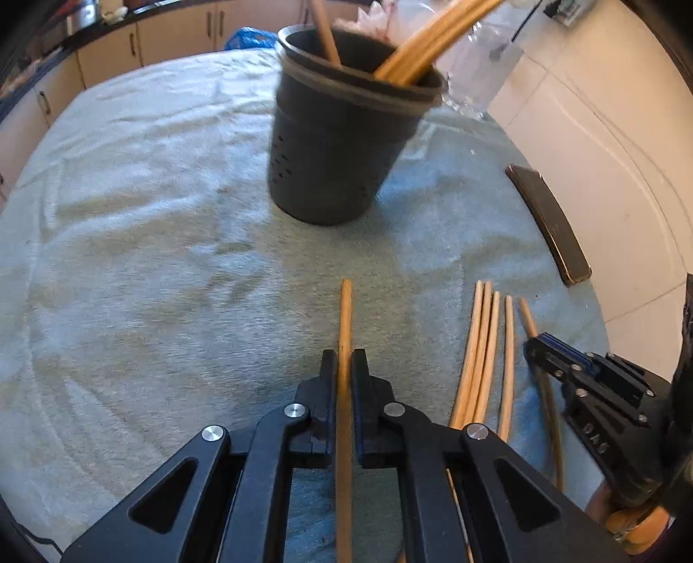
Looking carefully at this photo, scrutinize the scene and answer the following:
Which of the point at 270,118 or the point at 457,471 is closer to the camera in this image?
the point at 457,471

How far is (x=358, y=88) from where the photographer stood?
8.1cm

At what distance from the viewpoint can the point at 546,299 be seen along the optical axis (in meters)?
0.195

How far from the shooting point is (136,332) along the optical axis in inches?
4.28

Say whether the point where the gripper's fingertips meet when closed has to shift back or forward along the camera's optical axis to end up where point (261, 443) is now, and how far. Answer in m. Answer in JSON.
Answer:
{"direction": "back", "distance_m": 0.068}

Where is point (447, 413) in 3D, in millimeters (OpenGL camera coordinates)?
(60, -73, -134)

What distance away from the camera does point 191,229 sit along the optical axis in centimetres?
13.9

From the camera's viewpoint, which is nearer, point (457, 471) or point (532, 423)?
point (457, 471)

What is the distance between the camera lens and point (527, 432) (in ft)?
0.456

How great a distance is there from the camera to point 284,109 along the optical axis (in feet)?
0.356

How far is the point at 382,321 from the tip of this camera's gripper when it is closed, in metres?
0.031

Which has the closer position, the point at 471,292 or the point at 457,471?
the point at 457,471

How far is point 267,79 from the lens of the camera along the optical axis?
0.745ft

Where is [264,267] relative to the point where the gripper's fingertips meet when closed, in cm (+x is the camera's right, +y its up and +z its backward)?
(-4.4, 4.6, -1.1)

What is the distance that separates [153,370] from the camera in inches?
4.13

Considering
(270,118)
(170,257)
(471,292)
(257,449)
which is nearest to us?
(257,449)

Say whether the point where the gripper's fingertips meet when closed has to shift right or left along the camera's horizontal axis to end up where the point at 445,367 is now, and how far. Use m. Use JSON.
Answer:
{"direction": "right", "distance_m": 0.060}

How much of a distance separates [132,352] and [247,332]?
6.8cm

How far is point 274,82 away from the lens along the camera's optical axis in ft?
0.737

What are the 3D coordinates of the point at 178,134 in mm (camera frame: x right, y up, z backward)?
(-143, 132, -167)

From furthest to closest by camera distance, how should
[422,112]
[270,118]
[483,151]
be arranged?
[483,151]
[270,118]
[422,112]

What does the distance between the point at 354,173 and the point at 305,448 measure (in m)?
0.125

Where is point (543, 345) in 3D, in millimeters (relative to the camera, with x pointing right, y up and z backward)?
(140, -40, -146)

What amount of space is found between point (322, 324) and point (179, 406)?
0.087 meters

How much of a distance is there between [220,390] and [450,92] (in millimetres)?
448

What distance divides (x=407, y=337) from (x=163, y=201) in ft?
0.588
